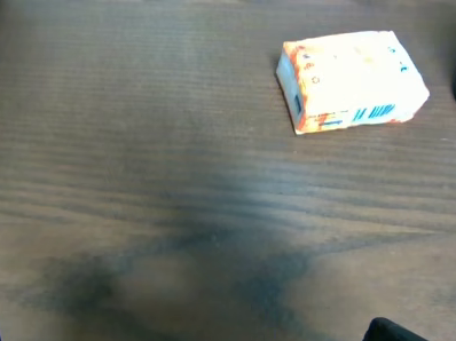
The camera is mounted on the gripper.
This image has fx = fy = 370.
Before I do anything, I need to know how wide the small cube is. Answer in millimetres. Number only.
76
